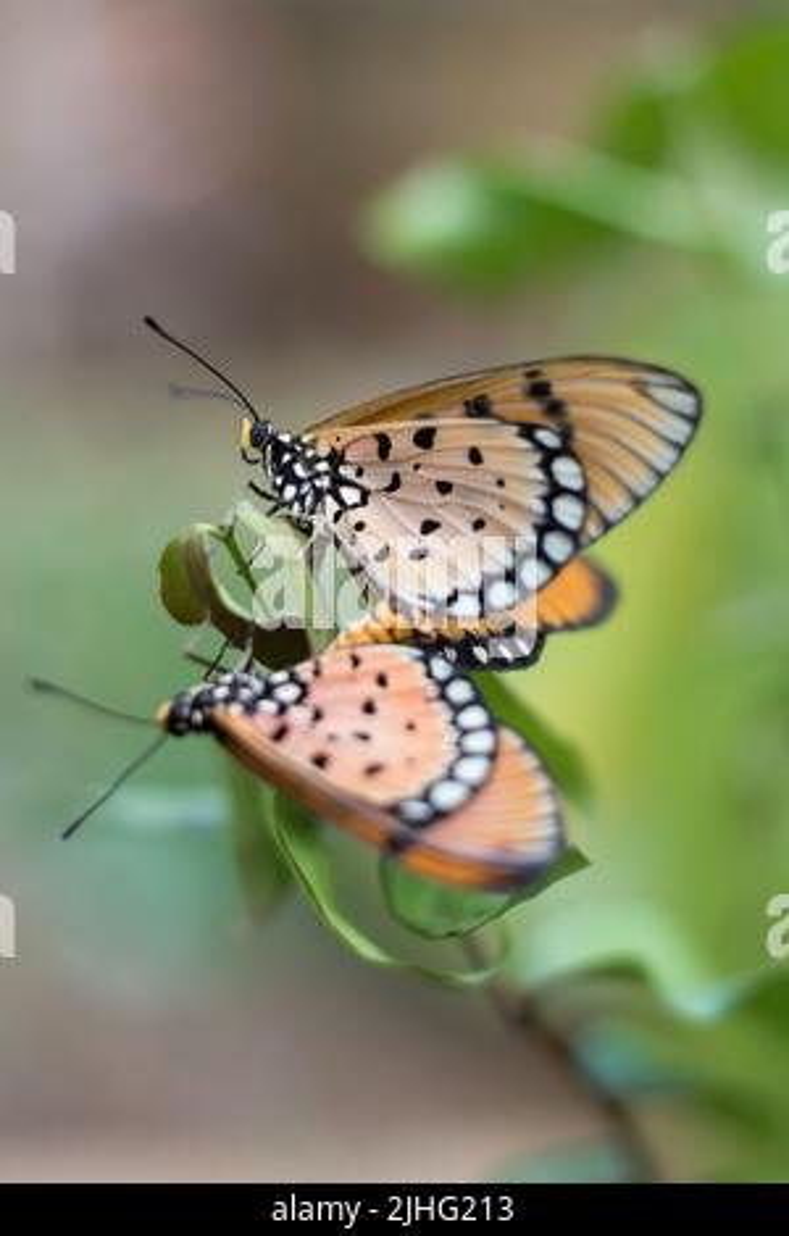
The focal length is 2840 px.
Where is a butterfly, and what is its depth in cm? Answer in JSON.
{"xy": [482, 495], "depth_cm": 21.5}
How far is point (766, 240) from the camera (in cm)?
25.4
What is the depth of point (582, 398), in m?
0.213
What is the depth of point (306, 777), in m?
0.178
